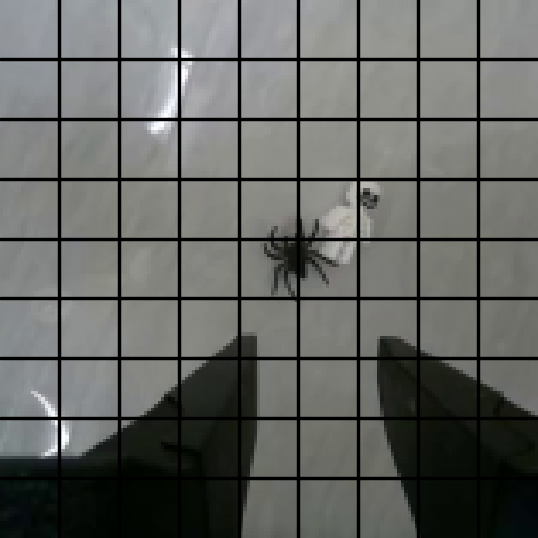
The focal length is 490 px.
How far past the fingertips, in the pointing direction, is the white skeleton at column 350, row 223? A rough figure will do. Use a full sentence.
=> In the gripper's forward direction, the gap from the tips to the white skeleton at column 350, row 223 measures 0.10 m.
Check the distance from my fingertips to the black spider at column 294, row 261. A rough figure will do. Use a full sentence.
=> The black spider at column 294, row 261 sits 0.09 m from the gripper's fingertips.
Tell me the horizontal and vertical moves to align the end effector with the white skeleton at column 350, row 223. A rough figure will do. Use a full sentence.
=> Centering the claw on the white skeleton at column 350, row 223 means moving it 0.02 m to the right and 0.01 m up.
